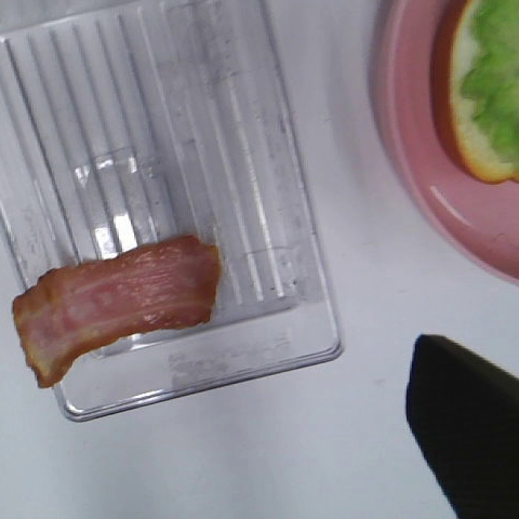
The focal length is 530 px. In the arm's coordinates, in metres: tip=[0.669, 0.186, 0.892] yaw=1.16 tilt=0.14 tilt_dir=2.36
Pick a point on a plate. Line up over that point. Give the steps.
Plate: at (492, 221)
Spot straight below the gripper: (172, 227)
Gap right in the image ≈ 0.165 m
Gap up in the image ≈ 0.006 m
Image right, in the arm's axes = (cos(yaw), sin(yaw)) = (cos(1.16), sin(1.16)) = (0.399, 0.917)
Image up, in the arm's axes = (-sin(yaw), cos(yaw)) = (-0.917, 0.399)
Move = gap right · image right + gap up · image up = 0.165 · (0.399, 0.917) + 0.006 · (-0.917, 0.399) = (0.060, 0.154) m
Target = tip + move = (0.669, 0.186) + (0.060, 0.154) = (0.729, 0.340) m
Distance to move = √(0.060² + 0.154²) = 0.165 m
Lined up before the move (within 0.02 m)? 0.165 ≥ 0.02, so no
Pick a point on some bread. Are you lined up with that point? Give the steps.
Bread: at (488, 49)
Spot straight below the gripper: (172, 227)
Gap right in the image ≈ 0.139 m
Gap up in the image ≈ 0.088 m
Image right, in the arm's axes = (cos(yaw), sin(yaw)) = (cos(1.16), sin(1.16)) = (0.399, 0.917)
Image up, in the arm's axes = (-sin(yaw), cos(yaw)) = (-0.917, 0.399)
Move = gap right · image right + gap up · image up = 0.139 · (0.399, 0.917) + 0.088 · (-0.917, 0.399) = (-0.025, 0.163) m
Target = tip + move = (0.669, 0.186) + (-0.025, 0.163) = (0.644, 0.349) m
Distance to move = √((-0.025)² + 0.163²) = 0.165 m
Lined up (within 0.02 m)? 0.165 ≥ 0.02, so no
